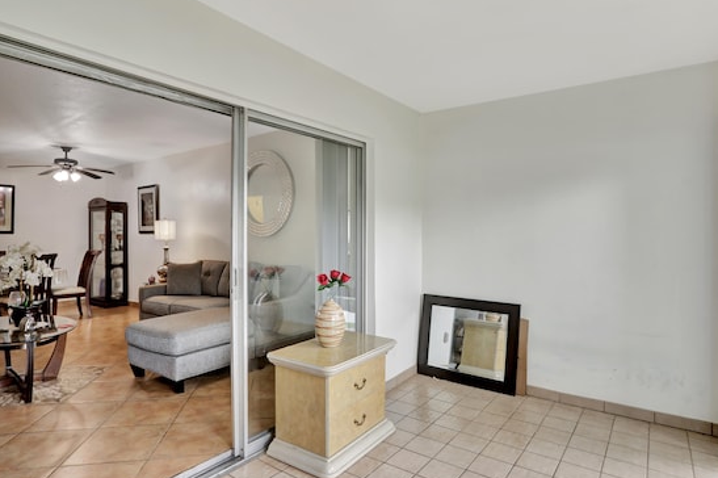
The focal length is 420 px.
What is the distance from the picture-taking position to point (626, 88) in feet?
9.56

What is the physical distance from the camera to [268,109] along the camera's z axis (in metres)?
2.51

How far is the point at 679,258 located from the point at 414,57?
88.0 inches

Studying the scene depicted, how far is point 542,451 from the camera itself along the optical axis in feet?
8.31

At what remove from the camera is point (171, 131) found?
4.81m

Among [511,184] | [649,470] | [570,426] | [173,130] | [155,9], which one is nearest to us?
[155,9]

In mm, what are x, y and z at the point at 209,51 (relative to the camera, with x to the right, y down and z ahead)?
(-762, -959, 2158)

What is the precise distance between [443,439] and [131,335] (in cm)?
277

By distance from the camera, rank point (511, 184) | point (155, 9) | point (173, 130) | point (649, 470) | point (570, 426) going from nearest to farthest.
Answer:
point (155, 9), point (649, 470), point (570, 426), point (511, 184), point (173, 130)

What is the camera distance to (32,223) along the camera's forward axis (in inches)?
263

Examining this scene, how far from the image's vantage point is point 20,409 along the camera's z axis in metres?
3.21

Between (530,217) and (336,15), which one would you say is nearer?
(336,15)

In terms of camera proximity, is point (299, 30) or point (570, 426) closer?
point (299, 30)

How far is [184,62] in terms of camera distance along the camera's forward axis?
2.05 meters

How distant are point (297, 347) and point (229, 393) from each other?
4.24ft

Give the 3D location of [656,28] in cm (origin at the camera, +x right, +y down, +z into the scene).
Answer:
(165, -117, 223)

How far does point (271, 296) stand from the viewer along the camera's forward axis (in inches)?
107

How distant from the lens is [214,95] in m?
2.22

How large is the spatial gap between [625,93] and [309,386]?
2.94 m

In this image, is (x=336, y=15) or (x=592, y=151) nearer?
(x=336, y=15)

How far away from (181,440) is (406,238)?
2.25 m

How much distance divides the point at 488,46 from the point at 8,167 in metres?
6.36

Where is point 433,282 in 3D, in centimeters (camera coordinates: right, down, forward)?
(71, 41, 391)
